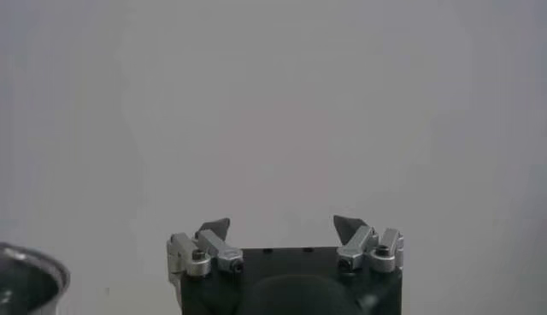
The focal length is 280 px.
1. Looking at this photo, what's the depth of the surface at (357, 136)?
approx. 457 millimeters
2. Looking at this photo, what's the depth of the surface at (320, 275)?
approx. 137 millimeters
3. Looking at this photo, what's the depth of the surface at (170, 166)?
approx. 437 millimeters
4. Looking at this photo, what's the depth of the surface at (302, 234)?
approx. 447 millimeters
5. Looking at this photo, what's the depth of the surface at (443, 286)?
approx. 418 millimeters
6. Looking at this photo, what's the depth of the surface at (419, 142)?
approx. 453 millimeters
